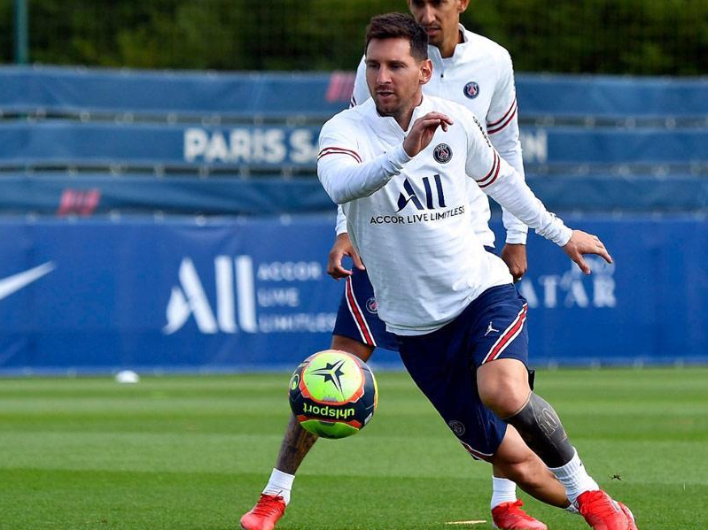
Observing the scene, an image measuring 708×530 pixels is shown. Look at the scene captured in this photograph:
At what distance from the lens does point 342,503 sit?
16.7 metres

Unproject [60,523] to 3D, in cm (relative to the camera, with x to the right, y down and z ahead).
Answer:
(-132, 116, 1515)

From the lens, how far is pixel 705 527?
14345mm

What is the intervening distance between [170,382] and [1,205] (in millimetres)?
10301

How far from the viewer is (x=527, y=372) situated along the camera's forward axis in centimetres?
1275

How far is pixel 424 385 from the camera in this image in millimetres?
13322

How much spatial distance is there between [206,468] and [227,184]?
1178 inches

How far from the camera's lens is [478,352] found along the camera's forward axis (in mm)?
12683

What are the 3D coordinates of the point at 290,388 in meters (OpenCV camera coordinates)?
(-0.25, 0.49, 13.23)

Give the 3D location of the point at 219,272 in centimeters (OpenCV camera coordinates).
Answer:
(-161, 8, 4040)

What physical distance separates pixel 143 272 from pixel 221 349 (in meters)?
1.31

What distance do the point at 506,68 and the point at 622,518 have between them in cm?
347

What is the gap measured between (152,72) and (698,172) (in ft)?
32.5

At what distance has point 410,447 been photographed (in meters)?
23.0

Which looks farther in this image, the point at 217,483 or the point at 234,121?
the point at 234,121

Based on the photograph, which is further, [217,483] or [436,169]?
[217,483]

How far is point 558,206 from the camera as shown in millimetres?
52618

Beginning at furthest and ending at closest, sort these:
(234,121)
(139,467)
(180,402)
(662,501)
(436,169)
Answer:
(234,121)
(180,402)
(139,467)
(662,501)
(436,169)

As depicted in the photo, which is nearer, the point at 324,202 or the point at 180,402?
the point at 180,402

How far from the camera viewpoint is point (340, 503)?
1681cm

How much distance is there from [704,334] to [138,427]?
17.6m

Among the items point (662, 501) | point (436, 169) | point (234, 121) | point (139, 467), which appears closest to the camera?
point (436, 169)

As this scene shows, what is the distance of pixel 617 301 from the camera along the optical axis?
139ft
